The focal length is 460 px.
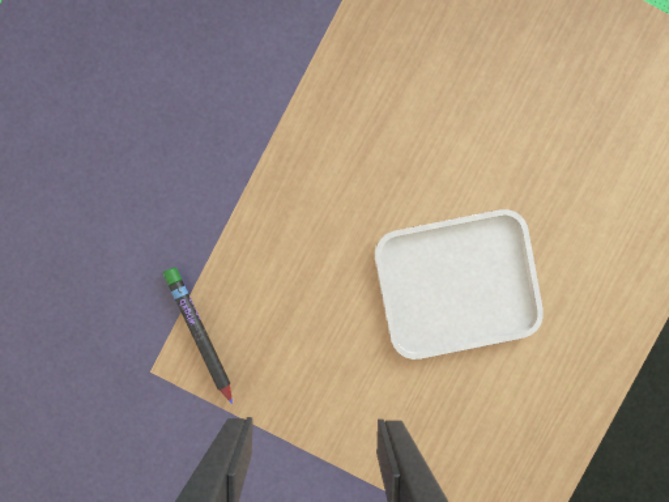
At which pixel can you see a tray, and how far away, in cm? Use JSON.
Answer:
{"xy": [459, 284], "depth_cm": 42.7}

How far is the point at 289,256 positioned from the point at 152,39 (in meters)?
0.233

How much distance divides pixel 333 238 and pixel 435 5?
0.763ft

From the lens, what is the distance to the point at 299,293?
428mm

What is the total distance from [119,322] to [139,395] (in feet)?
0.232

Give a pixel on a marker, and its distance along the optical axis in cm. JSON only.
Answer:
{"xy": [197, 332], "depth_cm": 41.4}

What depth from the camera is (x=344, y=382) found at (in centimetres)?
43.1

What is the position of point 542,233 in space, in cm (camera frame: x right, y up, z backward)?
(19.5, 1.6, -43.0)

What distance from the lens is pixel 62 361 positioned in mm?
427

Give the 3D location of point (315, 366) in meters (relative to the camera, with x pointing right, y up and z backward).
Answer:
(-0.018, -0.108, -0.430)

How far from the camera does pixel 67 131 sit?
1.376 ft

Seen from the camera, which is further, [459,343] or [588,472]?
[588,472]

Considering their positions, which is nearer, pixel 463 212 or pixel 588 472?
pixel 463 212

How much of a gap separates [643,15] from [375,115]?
0.265 m

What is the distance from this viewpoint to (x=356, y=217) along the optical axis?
0.426 meters

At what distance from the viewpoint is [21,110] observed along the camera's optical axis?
418 mm

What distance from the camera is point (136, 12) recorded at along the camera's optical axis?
417mm

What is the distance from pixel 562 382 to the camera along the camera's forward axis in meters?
0.435
